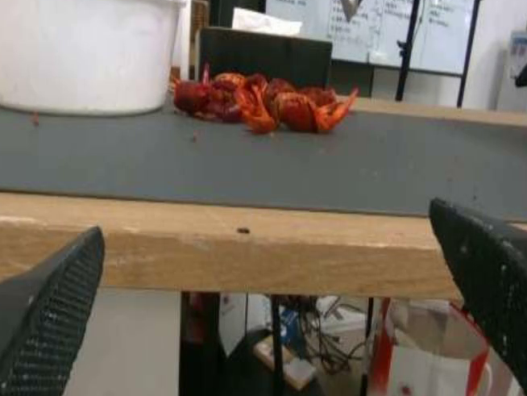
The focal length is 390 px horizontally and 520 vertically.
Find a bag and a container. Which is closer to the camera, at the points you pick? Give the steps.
Bag: at (429, 358), depth ≈ 98.1 cm
Container: at (67, 43), depth ≈ 32.6 cm
Compare the depths: 32.6 < 98.1
Answer: container
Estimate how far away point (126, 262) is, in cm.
16.5
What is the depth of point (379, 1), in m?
2.48
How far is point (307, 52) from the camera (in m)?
0.68
